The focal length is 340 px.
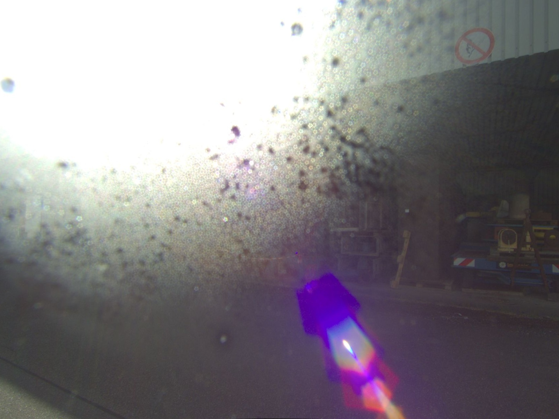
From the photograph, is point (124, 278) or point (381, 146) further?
point (381, 146)

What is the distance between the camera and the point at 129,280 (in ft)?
25.9

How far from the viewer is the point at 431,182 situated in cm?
714

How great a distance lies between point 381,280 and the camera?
815cm

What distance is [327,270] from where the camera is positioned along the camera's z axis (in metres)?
8.08

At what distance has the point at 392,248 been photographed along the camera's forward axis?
8.66m

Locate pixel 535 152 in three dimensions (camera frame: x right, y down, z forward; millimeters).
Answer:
(11236, -2414, 15262)

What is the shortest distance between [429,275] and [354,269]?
1767mm

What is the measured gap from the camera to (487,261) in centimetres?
645

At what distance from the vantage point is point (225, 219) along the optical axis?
22.2 metres

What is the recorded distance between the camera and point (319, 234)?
1054 cm

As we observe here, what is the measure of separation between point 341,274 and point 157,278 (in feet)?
14.4

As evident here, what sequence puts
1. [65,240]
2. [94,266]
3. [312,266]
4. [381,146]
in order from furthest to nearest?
[381,146] → [65,240] → [94,266] → [312,266]

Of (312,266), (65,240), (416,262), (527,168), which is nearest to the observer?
(312,266)

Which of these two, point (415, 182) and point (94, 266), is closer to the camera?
point (415, 182)

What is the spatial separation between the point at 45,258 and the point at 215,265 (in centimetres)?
591

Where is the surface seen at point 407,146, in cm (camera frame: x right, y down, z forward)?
(575, -271, 1557)

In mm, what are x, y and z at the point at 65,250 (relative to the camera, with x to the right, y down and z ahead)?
(-6870, 1270, 10873)

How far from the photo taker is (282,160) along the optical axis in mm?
19215

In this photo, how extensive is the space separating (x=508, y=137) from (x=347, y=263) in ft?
32.7

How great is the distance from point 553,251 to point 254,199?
2031cm

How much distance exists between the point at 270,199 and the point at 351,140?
10.4 m

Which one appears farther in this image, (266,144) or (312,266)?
(266,144)
